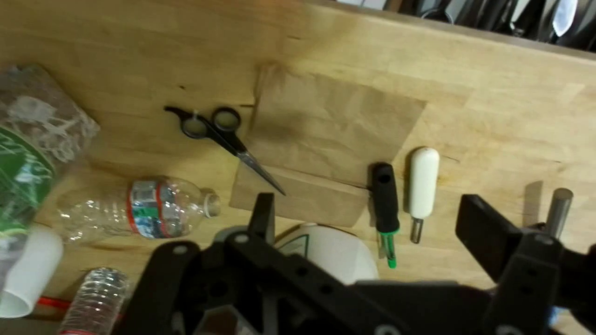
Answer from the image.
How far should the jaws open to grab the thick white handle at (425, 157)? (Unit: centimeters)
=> 3.0 cm.
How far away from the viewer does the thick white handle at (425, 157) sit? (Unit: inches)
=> 14.5 in.
